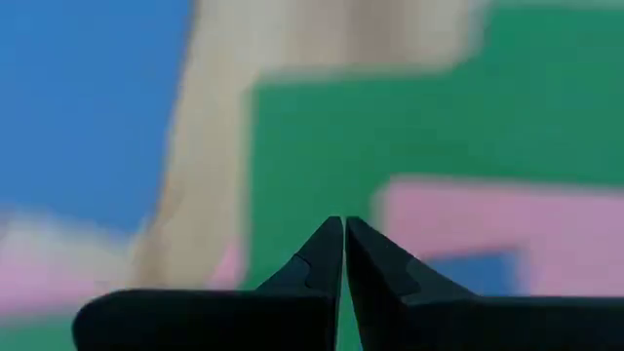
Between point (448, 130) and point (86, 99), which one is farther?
point (86, 99)

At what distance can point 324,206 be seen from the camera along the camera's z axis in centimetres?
15.8

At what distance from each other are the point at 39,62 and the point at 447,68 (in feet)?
0.805

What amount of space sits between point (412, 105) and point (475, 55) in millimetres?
36

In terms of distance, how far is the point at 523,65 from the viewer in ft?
0.457

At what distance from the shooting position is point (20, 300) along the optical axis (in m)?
0.200

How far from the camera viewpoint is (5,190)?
20.5 cm

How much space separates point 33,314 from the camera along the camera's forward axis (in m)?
0.198

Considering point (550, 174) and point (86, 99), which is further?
point (86, 99)

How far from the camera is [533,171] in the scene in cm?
13.8

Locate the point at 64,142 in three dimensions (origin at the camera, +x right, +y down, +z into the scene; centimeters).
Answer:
(-15.6, -2.3, 19.5)

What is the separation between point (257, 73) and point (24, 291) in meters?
0.203

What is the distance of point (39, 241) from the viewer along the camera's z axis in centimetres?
19.8

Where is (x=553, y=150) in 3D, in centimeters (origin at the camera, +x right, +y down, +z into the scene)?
(10.4, -1.2, 13.6)

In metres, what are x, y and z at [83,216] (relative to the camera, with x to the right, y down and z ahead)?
(-0.142, 0.023, 0.191)

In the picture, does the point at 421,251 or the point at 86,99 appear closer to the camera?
the point at 421,251

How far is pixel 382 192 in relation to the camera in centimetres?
15.2

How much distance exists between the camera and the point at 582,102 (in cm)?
13.4

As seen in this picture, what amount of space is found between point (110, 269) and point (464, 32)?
0.230m

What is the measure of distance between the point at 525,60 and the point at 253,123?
131mm

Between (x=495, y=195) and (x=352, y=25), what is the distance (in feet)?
0.347
